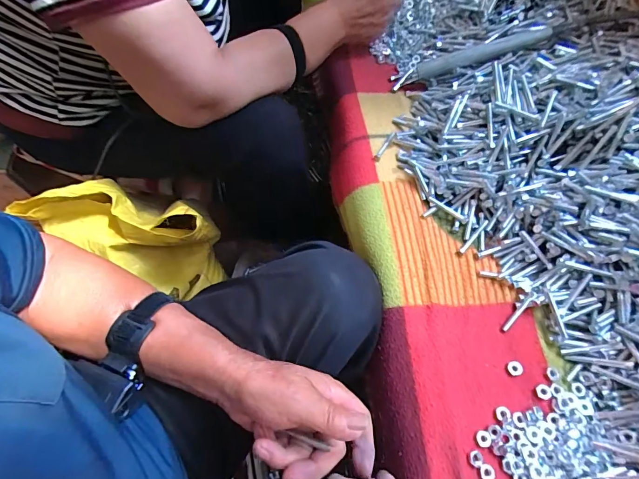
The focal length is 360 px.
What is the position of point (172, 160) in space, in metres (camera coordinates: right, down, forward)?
(-0.267, -0.144, 0.655)

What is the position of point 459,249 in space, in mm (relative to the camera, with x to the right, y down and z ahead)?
(178, 13, 459)

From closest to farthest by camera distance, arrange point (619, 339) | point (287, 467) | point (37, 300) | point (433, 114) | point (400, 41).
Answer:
point (287, 467) → point (37, 300) → point (619, 339) → point (433, 114) → point (400, 41)

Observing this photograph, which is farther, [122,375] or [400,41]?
[400,41]

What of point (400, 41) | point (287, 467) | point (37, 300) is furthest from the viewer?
point (400, 41)

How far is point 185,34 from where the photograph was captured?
0.44 m

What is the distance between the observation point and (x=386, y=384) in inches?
15.31

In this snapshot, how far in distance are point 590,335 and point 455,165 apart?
250mm

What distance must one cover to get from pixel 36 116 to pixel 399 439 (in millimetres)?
691

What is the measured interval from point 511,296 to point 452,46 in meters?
0.41

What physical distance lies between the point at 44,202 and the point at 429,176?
24.03 inches

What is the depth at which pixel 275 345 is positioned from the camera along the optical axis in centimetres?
35.4

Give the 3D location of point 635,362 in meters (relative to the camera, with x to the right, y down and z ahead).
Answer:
(0.322, 0.126, 0.366)

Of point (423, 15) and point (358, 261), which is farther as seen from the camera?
point (423, 15)

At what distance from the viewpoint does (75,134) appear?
59.5 centimetres

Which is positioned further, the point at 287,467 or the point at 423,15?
the point at 423,15

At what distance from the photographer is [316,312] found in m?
0.35

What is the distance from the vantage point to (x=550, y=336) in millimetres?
407

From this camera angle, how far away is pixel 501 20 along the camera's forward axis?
0.56 meters

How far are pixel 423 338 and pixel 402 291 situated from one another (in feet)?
0.19

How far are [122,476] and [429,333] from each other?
303 millimetres

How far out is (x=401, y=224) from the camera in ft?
1.53

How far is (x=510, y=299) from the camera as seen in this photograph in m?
0.43
